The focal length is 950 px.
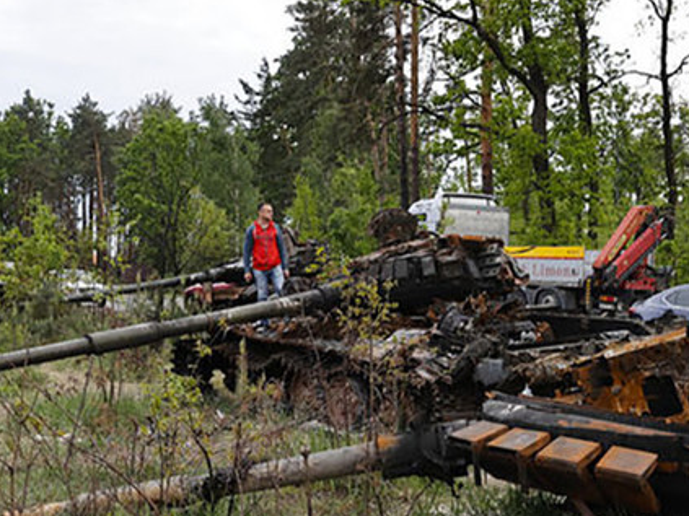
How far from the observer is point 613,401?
7.09m

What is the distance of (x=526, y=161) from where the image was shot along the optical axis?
23.8 metres

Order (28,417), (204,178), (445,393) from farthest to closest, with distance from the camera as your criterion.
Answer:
(204,178) > (445,393) > (28,417)

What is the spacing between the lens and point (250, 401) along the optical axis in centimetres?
790

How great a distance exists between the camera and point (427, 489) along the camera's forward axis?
6806mm

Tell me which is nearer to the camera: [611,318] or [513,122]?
[611,318]

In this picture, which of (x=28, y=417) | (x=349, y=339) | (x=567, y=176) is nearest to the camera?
(x=28, y=417)

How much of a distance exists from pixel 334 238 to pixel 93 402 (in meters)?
13.1

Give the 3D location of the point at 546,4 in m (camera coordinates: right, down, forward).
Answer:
(4.88, -6.16, 23.57)

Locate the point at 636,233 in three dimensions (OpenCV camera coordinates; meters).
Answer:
(6.30, -0.52, 21.06)

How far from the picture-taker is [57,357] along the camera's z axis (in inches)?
283

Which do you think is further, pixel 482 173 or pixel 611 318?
pixel 482 173

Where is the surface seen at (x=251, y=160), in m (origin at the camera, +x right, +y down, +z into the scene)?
(-4.86, -5.08, 49.58)

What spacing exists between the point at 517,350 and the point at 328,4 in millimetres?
29363

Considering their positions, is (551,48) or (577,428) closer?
(577,428)

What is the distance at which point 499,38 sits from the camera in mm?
23812

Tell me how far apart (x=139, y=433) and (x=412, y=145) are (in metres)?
23.1

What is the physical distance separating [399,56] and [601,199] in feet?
25.2

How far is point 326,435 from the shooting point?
8.61m

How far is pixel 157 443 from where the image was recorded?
6530 mm

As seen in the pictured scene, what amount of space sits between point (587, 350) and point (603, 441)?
80.4 inches

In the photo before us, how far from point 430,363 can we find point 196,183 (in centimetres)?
1595

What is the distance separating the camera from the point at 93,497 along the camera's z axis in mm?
5140
